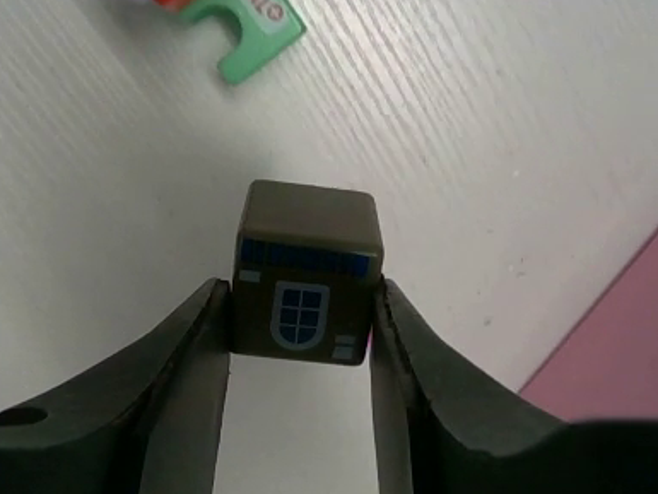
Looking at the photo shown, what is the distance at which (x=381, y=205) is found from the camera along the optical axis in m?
0.252

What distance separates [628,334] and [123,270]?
0.187 m

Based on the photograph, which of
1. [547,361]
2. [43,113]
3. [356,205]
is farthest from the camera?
[547,361]

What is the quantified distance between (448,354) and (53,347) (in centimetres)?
19.6

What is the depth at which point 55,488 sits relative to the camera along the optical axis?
2.11 inches

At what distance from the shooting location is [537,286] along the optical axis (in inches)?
10.54

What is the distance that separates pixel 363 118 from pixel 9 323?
0.497ft

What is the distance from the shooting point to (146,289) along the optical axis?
0.824ft

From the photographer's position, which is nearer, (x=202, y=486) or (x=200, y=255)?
(x=202, y=486)

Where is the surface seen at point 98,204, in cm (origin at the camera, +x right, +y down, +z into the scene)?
(-8.3, -1.5, 24.0)

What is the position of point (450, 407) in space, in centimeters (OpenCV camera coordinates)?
(1.4, 1.9, 8.0)

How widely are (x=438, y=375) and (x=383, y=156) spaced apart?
0.163 metres

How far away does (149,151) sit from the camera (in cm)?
23.7

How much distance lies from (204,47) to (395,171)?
8.2 cm

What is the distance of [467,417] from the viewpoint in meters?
0.076

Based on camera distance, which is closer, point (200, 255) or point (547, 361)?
point (200, 255)

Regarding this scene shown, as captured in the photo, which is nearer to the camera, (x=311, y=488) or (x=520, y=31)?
(x=520, y=31)

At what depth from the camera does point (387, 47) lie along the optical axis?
236mm

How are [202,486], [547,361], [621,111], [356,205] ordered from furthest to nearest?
[547,361]
[621,111]
[356,205]
[202,486]

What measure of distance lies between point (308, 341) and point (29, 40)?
15.6cm

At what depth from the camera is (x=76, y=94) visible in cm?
22.9

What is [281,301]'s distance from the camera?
13.6 cm

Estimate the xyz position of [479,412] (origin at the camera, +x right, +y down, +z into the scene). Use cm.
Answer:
(1.7, 1.9, 7.8)
